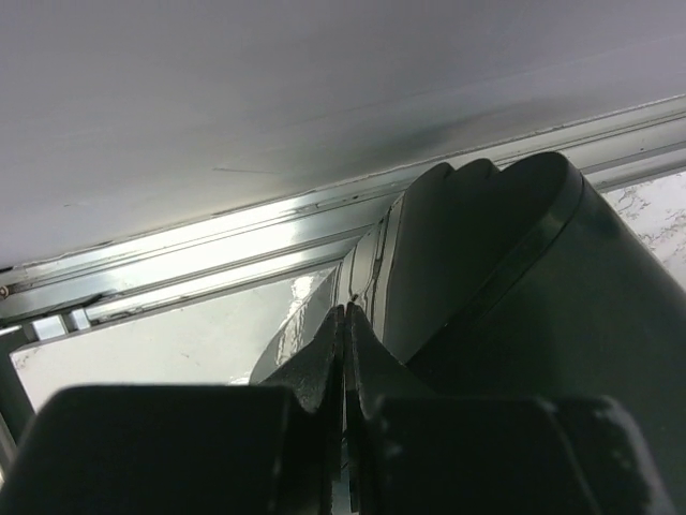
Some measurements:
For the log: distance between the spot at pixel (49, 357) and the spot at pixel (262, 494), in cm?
35.1
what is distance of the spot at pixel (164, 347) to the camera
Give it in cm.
31.1
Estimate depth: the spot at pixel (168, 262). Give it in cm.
31.7
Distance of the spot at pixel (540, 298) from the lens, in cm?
14.4
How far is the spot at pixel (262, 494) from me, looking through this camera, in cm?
3.0
